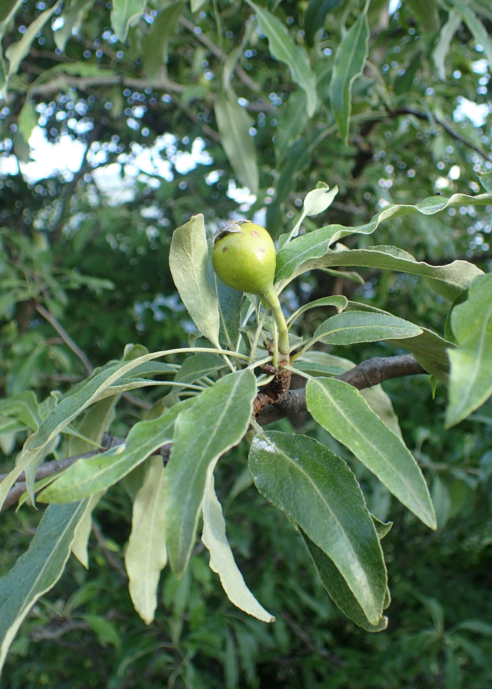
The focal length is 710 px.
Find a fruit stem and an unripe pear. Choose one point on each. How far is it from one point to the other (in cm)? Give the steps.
Fruit stem: pixel (278, 319), depth ≈ 25.2 cm
Unripe pear: pixel (250, 267), depth ≈ 23.0 cm
Gap across the image ≈ 1.9 cm
Depth gap = 25.2 - 23.0 = 2.2 cm
Straight-line distance = sqrt(gap across the image^2 + depth gap^2) = sqrt(1.9^2 + 2.2^2) = 2.9 cm
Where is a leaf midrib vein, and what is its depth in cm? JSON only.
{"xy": [366, 439], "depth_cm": 20.5}
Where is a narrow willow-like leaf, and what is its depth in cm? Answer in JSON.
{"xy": [376, 255], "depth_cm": 22.9}
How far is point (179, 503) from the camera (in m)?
0.189
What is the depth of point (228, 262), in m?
0.231
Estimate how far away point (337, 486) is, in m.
0.224
